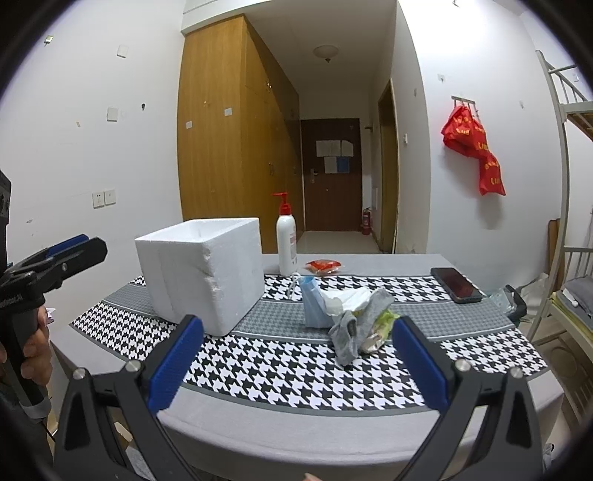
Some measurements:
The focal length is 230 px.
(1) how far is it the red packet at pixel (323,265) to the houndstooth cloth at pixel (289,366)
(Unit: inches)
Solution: 12.1
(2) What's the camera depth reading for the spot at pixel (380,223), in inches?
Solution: 115.7
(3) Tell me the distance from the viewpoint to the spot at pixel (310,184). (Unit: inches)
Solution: 152.5
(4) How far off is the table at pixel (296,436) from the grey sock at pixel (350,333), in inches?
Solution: 6.0
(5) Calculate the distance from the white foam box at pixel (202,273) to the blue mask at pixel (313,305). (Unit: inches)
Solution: 6.6
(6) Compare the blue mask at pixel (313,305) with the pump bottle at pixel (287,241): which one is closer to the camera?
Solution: blue mask
